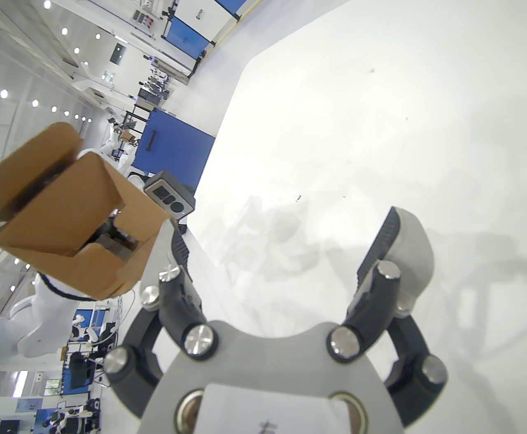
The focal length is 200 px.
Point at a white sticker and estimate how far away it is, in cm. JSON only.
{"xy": [233, 410], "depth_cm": 4.3}
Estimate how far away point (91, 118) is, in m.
4.88
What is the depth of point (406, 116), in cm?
21.8
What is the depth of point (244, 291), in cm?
33.7
